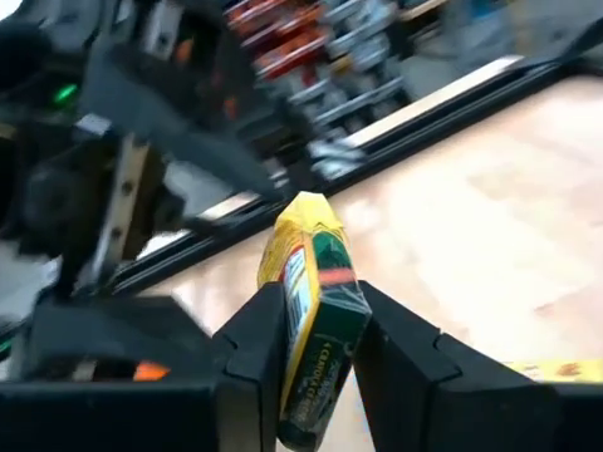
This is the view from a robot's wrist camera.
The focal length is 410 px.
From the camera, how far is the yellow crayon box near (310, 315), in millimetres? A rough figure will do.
76mm.
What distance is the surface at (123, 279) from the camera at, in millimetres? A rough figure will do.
618mm.
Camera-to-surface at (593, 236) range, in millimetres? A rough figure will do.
320mm.
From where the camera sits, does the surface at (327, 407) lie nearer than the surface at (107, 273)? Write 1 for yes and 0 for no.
1
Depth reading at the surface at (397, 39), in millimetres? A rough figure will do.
2076mm.
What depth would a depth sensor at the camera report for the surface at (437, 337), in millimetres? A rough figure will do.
74mm.
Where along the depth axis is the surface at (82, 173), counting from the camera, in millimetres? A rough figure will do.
154mm.
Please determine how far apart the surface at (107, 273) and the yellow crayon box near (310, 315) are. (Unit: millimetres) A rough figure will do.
124mm.
